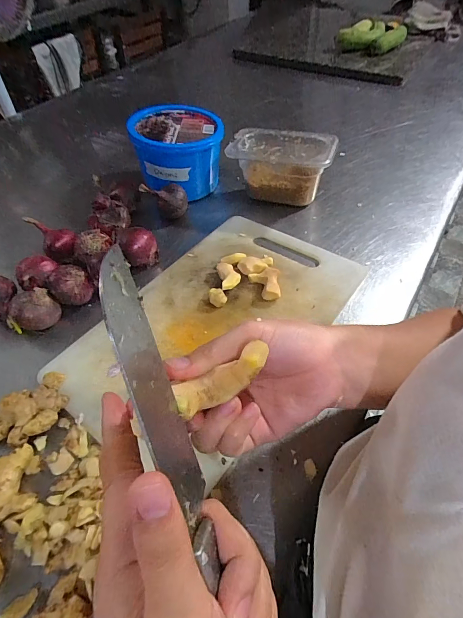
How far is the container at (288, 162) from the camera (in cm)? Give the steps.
Opposite edges: (224, 151), (336, 151)
Actual size ≈ 19.9 cm
Apparent size = 336 − 224 = 112 px
Focal length ≈ 340 px
Depth = focal length × actual size / apparent size = 340 × 19.9 / 112 = 60.4 cm
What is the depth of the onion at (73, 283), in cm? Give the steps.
Opposite edges: (47, 285), (93, 285)
Actual size ≈ 6.4 cm
Apparent size = 93 − 47 = 46 px
Depth = focal length × actual size / apparent size = 340 × 6.4 / 46 = 47.3 cm
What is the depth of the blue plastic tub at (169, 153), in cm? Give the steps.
Opposite edges: (127, 132), (224, 132)
Actual size ≈ 18.6 cm
Apparent size = 224 − 127 = 97 px
Depth = focal length × actual size / apparent size = 340 × 18.6 / 97 = 65.2 cm
